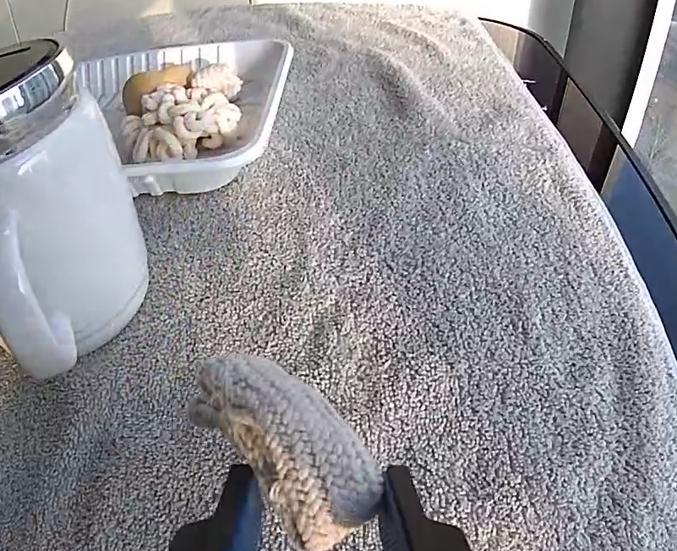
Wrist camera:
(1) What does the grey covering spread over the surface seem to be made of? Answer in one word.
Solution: Fabric
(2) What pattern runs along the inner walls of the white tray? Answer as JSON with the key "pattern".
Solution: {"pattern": "ribbed"}
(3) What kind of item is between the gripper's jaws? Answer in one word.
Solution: Knitwear
(4) For this image, is the surface at (x=432, y=193) less than 5.3 inches away from the camera? (yes/no)
Solution: no
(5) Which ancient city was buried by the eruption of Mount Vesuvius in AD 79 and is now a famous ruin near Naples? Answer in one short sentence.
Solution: The city was Pompeii.
